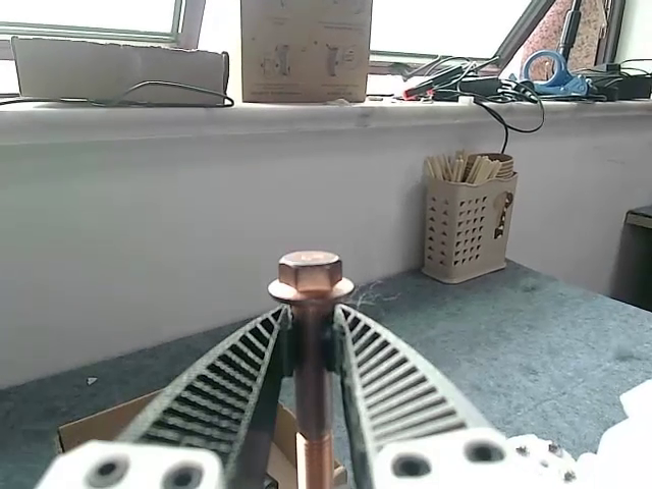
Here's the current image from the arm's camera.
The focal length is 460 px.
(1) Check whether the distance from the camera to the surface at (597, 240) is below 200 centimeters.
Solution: Yep
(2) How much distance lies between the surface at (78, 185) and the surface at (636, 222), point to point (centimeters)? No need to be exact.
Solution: 126
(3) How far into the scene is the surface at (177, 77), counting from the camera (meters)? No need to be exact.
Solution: 0.45
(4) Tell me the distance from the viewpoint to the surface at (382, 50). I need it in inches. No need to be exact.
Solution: 45
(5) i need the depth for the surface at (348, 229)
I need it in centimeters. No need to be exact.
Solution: 66
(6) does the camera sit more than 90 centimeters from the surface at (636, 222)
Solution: Yep
